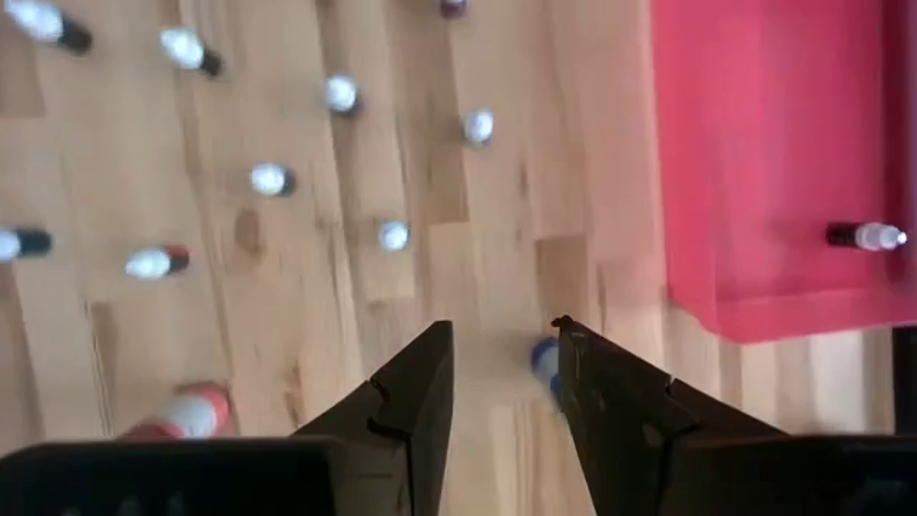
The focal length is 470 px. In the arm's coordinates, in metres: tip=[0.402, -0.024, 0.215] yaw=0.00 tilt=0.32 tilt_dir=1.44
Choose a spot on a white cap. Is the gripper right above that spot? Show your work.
White cap: at (182, 48)
Where the gripper would land: (468, 273)
Gap right in the image ≈ -0.170 m
Gap up in the image ≈ 0.136 m
Image right, in the arm's axes = (cos(yaw), sin(yaw)) = (cos(0.00), sin(0.00)) = (1.000, 0.000)
Image up, in the arm's axes = (-sin(yaw), cos(yaw)) = (0.000, 1.000)
Move = gap right × image right + gap up × image up = -0.170 × (1.000, 0.000) + 0.136 × (0.000, 1.000) = (-0.170, 0.136) m
Target = tip + move = (0.402, -0.024) + (-0.170, 0.136) = (0.232, 0.112) m
Distance to move = √((-0.170)² + 0.136²) = 0.218 m
Lined up (within 0.02 m)? 0.218 ≥ 0.02, so no
